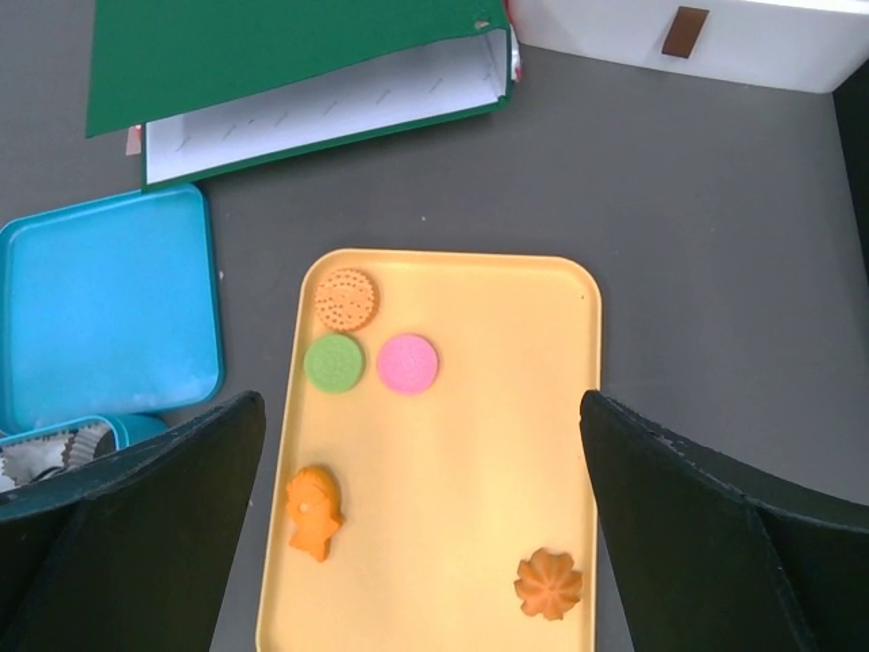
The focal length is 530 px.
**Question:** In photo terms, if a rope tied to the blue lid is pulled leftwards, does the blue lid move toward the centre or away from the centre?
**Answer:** Away from the centre.

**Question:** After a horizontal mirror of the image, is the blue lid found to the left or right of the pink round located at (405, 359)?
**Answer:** Right.

